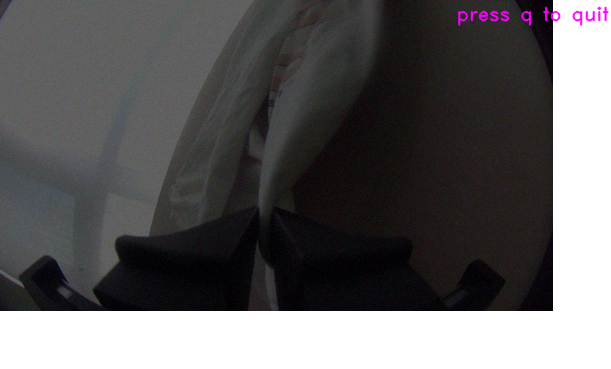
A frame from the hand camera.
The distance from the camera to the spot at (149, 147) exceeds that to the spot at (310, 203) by 14.9 inches.
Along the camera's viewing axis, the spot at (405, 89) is 4.7 inches out.
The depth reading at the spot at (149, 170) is 21.5 inches.
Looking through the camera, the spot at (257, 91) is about 7.7 inches away.
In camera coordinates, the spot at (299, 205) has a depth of 6.3 inches.
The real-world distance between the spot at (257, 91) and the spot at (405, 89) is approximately 5.6 inches.
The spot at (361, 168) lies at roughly 5.2 inches from the camera.
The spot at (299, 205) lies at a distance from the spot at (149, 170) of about 21.3 inches.
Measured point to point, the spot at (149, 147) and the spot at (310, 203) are 21.3 inches apart.
